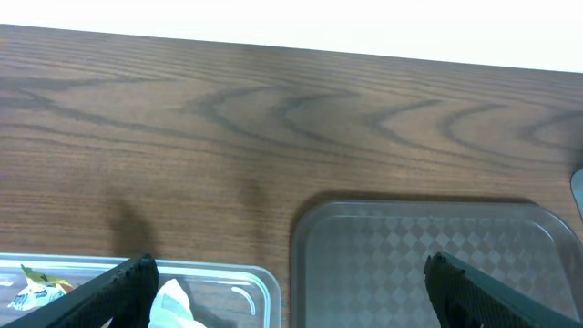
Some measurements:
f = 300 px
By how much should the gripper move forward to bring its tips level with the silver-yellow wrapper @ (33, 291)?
About 10.5 cm
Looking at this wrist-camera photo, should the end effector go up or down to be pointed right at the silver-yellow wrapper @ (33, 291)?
Down
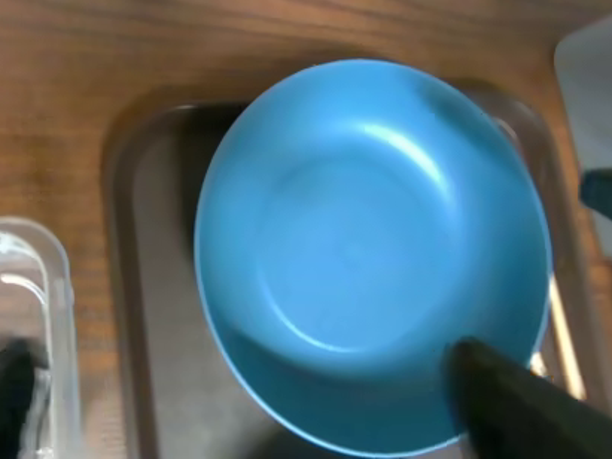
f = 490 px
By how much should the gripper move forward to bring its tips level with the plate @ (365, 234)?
About 18.4 cm
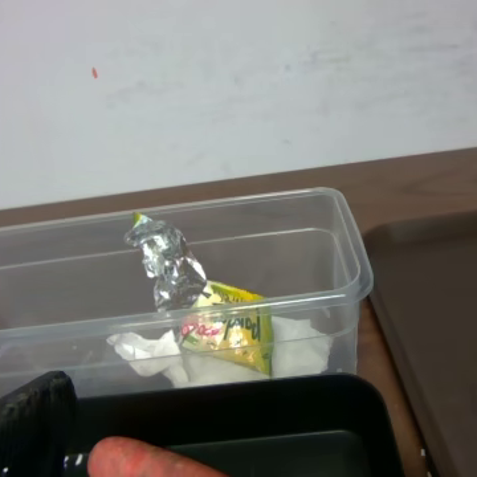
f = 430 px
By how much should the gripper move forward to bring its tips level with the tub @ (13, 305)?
About 23.8 cm
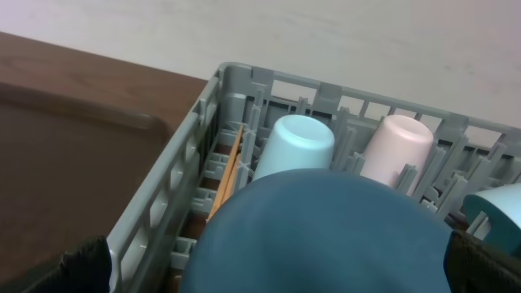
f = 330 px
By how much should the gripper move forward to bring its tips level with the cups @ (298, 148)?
About 17.4 cm
